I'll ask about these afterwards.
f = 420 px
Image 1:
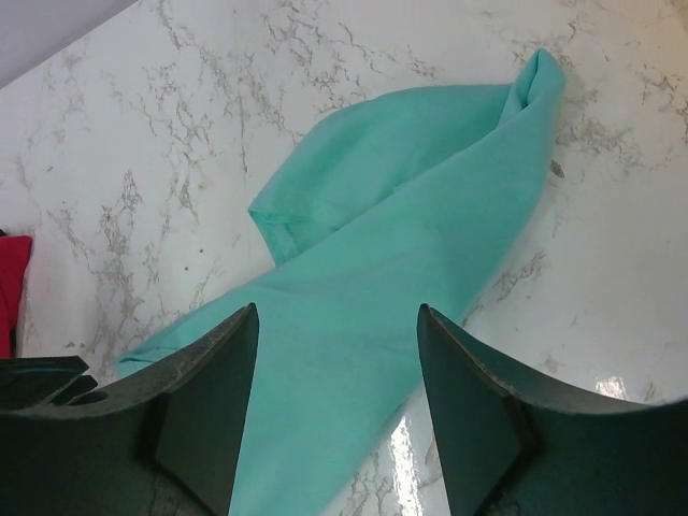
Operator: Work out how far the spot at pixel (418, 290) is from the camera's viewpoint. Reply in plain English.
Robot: The spot at pixel (418, 290) appears at a camera distance of 25.2 centimetres.
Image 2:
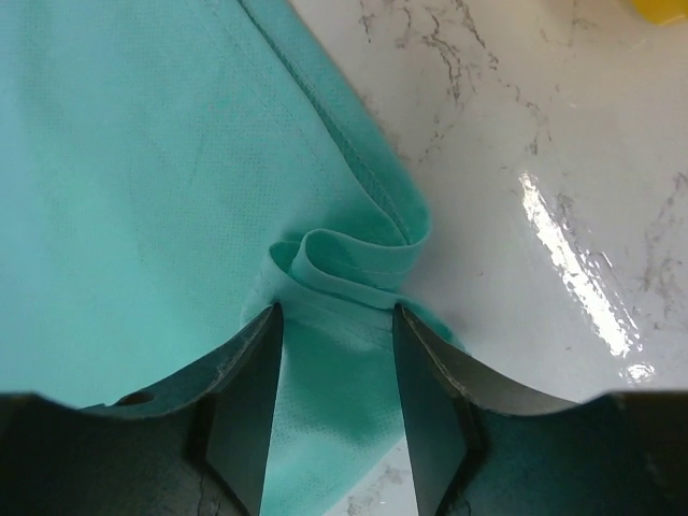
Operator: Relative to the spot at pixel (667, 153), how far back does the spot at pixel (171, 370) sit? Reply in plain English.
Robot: The range offset of the spot at pixel (171, 370) beyond the spot at pixel (667, 153) is 7.0 centimetres.
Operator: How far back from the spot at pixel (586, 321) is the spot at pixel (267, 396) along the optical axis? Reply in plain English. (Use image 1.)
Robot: Depth-wise, the spot at pixel (267, 396) exceeds the spot at pixel (586, 321) by 4.2 centimetres.
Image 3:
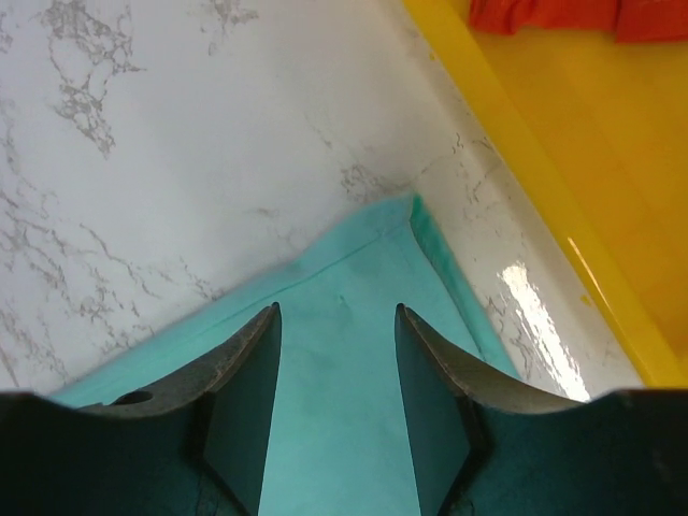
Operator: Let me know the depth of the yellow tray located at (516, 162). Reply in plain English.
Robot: In camera coordinates, the yellow tray located at (516, 162) has a depth of 13.9 centimetres.
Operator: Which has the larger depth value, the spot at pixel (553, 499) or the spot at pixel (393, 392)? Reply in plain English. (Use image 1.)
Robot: Of the spot at pixel (553, 499) and the spot at pixel (393, 392), the more remote from the camera is the spot at pixel (393, 392).
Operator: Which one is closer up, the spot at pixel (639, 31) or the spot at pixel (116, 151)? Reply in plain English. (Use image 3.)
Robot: Of the two, the spot at pixel (639, 31) and the spot at pixel (116, 151), the one nearest the camera is the spot at pixel (639, 31).
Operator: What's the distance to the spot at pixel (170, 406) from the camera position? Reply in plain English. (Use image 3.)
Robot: From the look of it, the spot at pixel (170, 406) is 6.8 centimetres from the camera.
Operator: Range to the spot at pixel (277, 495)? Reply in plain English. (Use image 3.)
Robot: The spot at pixel (277, 495) has a depth from the camera of 24.3 centimetres.
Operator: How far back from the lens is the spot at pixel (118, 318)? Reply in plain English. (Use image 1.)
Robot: The depth of the spot at pixel (118, 318) is 41.2 centimetres.
